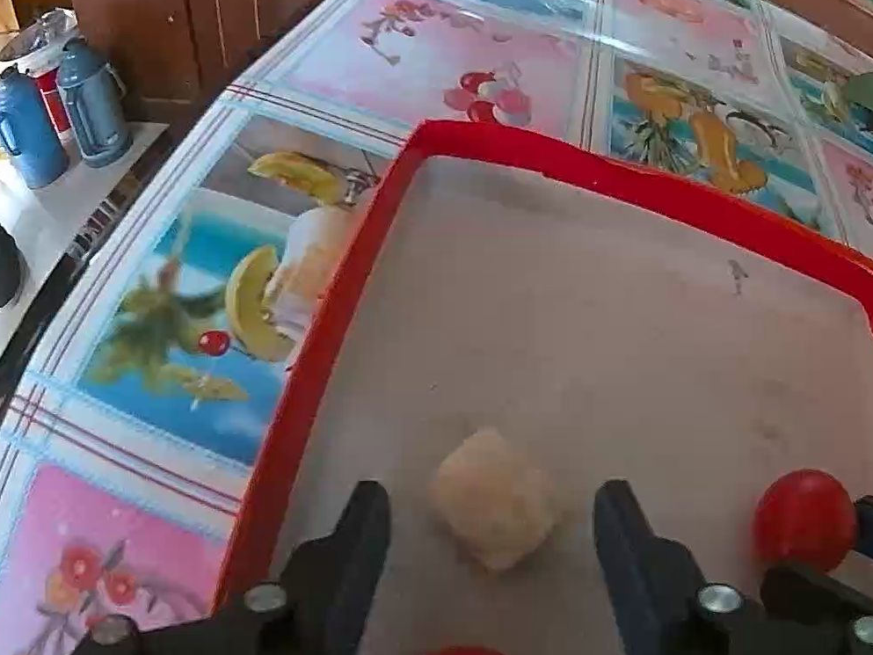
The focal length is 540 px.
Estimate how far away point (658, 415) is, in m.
0.15
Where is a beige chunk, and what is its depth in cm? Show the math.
Pixel: (489, 493)
Opposite edges: (454, 452), (536, 547)
Size in the image = √((536 - 454)² + (547 - 452)²) = 125 px
True size ≈ 3.0 cm
Distance = focal length · true size / size in the image = 540 · 3.0 / 125 = 13.0 cm
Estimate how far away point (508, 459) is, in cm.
12.7
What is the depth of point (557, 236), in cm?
18.4
